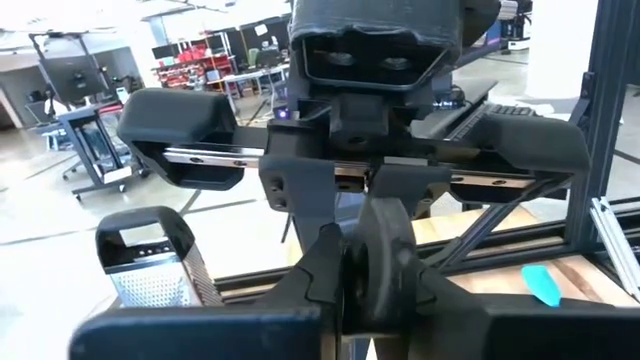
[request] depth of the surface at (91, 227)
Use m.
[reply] 2.98 metres
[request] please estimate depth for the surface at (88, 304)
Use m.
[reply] 2.02 metres
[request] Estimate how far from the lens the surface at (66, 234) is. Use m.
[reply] 2.95 metres
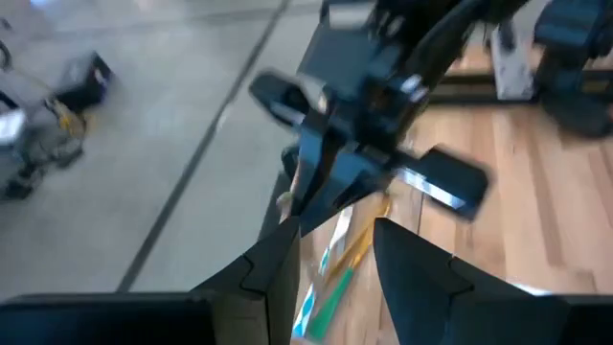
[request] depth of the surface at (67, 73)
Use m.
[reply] 2.62 metres
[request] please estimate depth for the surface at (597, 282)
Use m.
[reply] 0.35 metres
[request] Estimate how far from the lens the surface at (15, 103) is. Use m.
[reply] 2.59 metres
